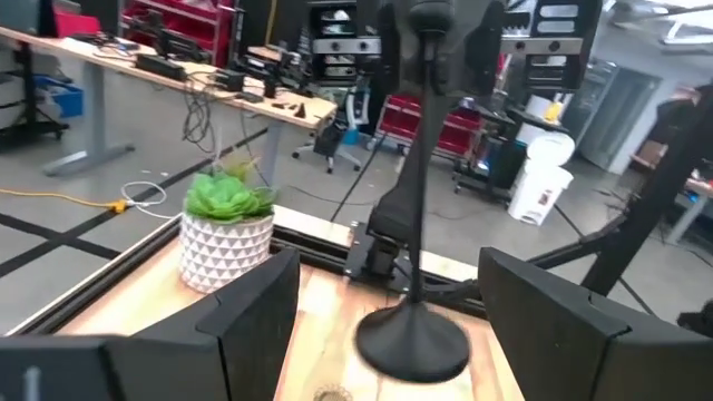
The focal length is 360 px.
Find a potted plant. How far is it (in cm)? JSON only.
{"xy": [226, 221], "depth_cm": 48.3}
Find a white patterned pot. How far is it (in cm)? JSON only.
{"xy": [226, 248], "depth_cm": 50.1}
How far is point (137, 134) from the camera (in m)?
3.104
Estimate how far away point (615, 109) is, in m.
4.636
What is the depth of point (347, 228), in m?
0.821
